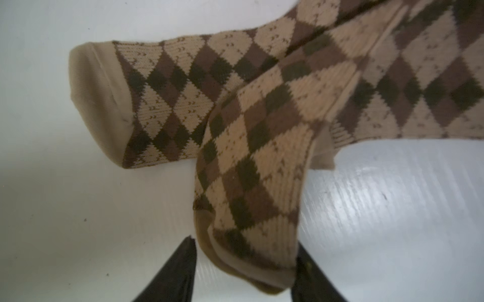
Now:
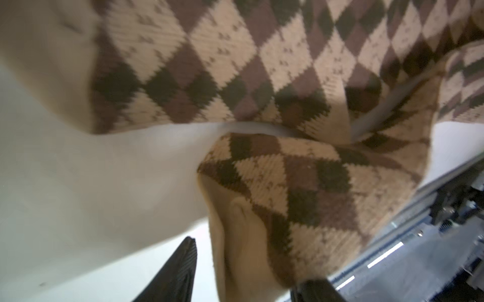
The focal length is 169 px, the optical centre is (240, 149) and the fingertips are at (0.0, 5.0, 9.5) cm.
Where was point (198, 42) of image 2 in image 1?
[177, 110]
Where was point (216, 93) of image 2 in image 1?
[189, 137]
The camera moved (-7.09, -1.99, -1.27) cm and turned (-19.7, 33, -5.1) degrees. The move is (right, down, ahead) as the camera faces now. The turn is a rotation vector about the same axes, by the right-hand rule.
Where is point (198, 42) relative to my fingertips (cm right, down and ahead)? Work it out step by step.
Match in image 1: (177, 110)
Lens distortion: small
Corrected for the turn = (177, 110) rotated by (19.7, -33, 5.1) degrees = (-21, -34)
Disparity in x = -21 - 198 = -219 px
Pixels from centre = -21 - 240 = -261 px
Depth = (focal length * move right - pixels from centre * move ahead) / disparity = (169 * (-7.09) - (-261) * (-1.27)) / (-219) = (-1198.21 - 331.47) / (-219) = -1529.68 / (-219) = 7.0 cm
Right of the camera ~ -1.8 cm
Down from the camera ~ -4.1 cm
Offset = (right, down, depth) - fingertips = (-1.8, -4.1, 7.0) - (0.0, 5.0, 9.5) = (-1.8, -9.1, -2.5) cm
Is that point where the fingertips would close? no
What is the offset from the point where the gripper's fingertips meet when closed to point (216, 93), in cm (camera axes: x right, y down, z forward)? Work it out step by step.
Match in image 1: (189, 137)
Lens distortion: small
Corrected for the turn = (189, 137) rotated by (19.7, -33, 5.1) degrees = (26, 34)
Disparity in x = 26 - 216 = -190 px
Pixels from centre = 26 - 240 = -214 px
Depth = (focal length * move right - pixels from centre * move ahead) / disparity = (169 * (-7.09) - (-214) * (-1.27)) / (-190) = (-1198.21 - 271.78) / (-190) = -1469.99 / (-190) = 7.7 cm
Right of the camera ~ -1.1 cm
Down from the camera ~ -2.4 cm
Offset = (right, down, depth) - fingertips = (-1.1, -2.4, 7.7) - (0.0, 5.0, 9.5) = (-1.1, -7.4, -1.8) cm
Is that point where the fingertips would close? no
